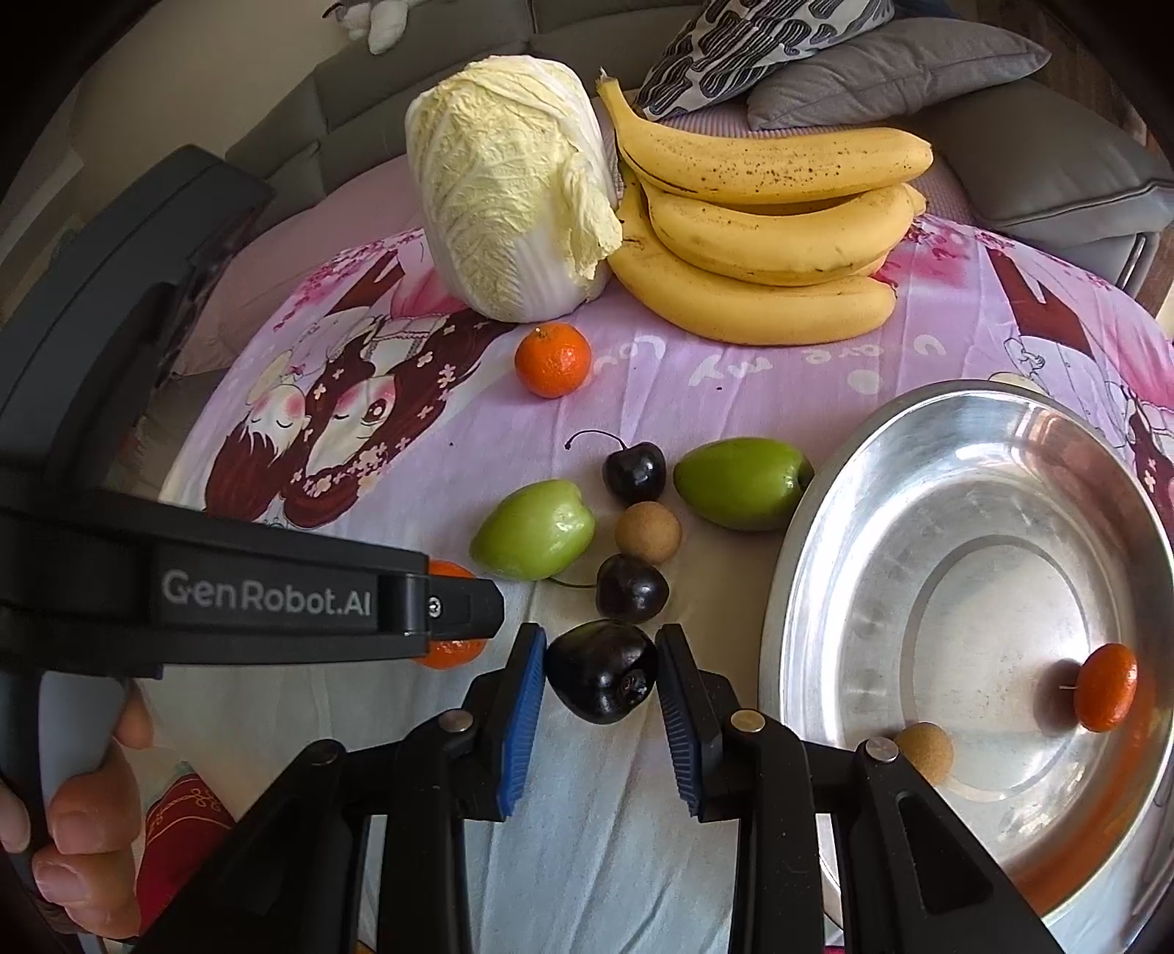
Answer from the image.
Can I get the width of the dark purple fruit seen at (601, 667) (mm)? about 29mm
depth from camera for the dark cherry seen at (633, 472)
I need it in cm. about 18.9cm
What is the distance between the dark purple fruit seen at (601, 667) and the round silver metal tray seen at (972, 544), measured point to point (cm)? about 17.0cm
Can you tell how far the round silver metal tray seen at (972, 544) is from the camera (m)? about 0.146m
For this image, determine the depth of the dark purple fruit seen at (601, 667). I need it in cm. about 11.0cm
